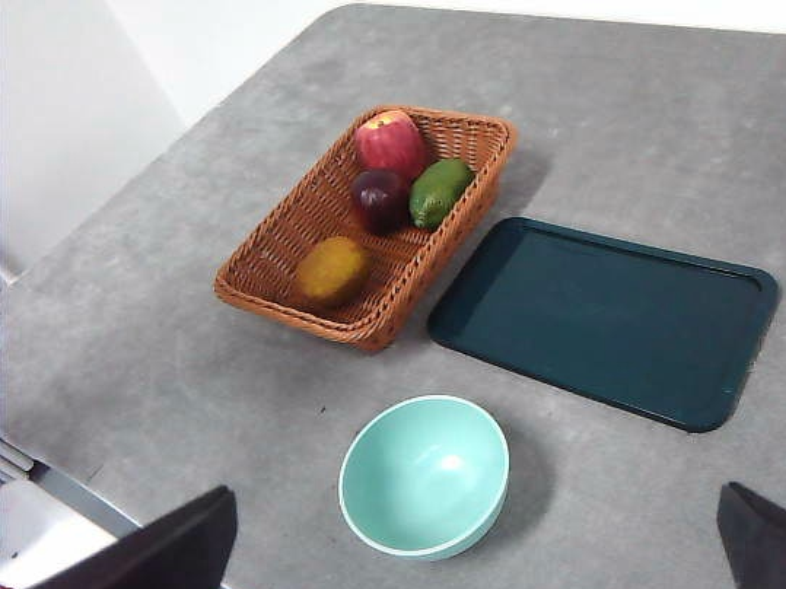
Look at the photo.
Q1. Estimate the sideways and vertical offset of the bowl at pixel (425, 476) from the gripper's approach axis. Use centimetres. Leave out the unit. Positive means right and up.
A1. -3.9, -19.6

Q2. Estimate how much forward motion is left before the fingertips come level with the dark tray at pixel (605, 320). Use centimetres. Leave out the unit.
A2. 42.2

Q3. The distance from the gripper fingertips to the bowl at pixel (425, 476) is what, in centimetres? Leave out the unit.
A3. 37.8

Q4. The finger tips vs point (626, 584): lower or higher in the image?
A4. higher

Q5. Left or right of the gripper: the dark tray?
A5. right

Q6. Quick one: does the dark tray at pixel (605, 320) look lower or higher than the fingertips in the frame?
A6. higher

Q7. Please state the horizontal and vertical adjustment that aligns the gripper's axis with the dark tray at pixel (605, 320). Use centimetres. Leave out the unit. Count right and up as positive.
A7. 10.9, -10.7

